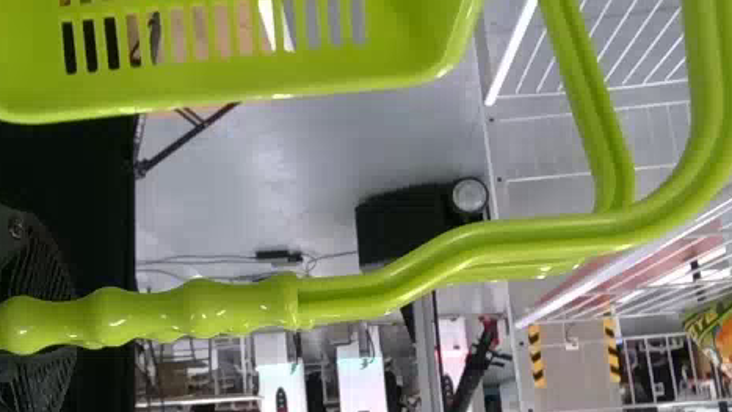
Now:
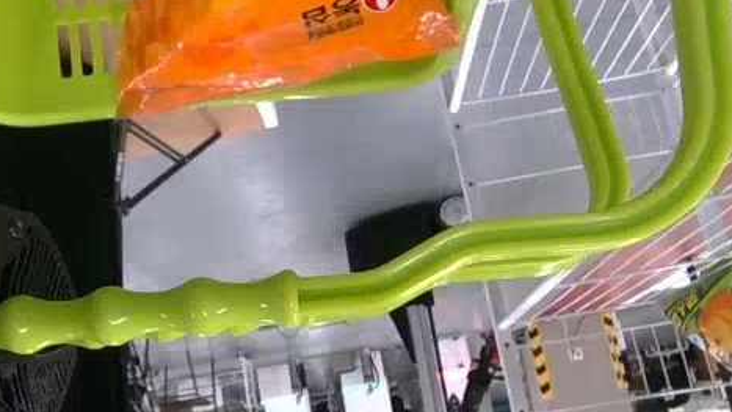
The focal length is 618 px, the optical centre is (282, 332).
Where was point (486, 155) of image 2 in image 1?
[517, 153]
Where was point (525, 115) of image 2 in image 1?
[561, 114]
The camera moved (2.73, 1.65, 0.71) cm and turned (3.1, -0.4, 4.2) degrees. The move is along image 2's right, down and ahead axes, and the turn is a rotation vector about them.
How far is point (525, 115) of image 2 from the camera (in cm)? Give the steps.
In image 1: (561, 114)
Lens distortion: small
With the camera's turn undone = (561, 114) rotated by (-3.1, 0.4, -4.2) degrees = (546, 131)
Disparity in x = 546 - 525 = 21 px
Pixels from centre = 546 - 282 = 264 px
Depth = (focal length * move right - pixels from centre * move ahead) / disparity = (618 * 2.73 - 264 * 0.71) / 21 = (1687.14 - 187.44) / 21 = 1499.7 / 21 = 71.4 cm
